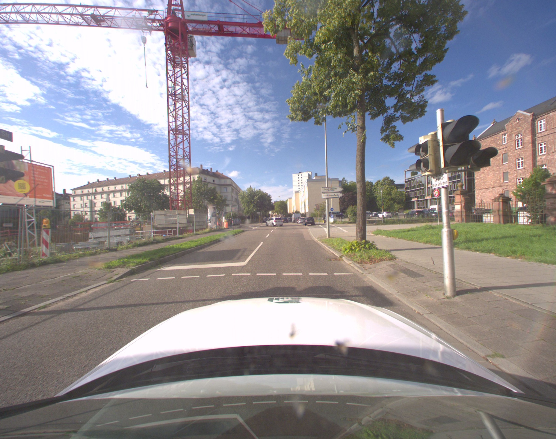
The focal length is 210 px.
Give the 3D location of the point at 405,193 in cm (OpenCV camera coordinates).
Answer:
(4498, -899, 7578)

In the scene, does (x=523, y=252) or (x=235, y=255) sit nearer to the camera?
(x=523, y=252)

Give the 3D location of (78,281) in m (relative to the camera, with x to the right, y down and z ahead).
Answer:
(-5.42, 1.67, 5.53)

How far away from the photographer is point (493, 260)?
5535 millimetres

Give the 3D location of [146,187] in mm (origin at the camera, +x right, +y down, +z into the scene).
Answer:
(-25715, -5773, 39603)

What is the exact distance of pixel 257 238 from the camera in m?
16.2

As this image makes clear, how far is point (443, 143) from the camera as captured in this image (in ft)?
11.5

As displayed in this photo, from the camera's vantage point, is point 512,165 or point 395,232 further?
point 512,165

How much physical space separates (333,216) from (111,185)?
278 feet

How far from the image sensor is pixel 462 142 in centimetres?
343

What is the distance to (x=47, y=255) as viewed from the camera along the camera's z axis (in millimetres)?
7811

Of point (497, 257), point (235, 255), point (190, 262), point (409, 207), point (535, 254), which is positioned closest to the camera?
point (535, 254)

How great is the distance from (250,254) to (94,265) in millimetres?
5352

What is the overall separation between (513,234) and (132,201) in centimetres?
5042

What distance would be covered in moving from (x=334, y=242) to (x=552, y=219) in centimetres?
1232

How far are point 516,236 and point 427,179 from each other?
233 feet

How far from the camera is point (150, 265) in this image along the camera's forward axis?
7.57 m

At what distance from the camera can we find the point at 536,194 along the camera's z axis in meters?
12.8

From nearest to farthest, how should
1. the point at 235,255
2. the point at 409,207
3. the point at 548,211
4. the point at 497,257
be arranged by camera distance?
the point at 497,257 → the point at 235,255 → the point at 548,211 → the point at 409,207

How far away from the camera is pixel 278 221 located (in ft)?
115

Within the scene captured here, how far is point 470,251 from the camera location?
681cm

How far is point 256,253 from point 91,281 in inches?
209

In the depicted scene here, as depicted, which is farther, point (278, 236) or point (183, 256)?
point (278, 236)
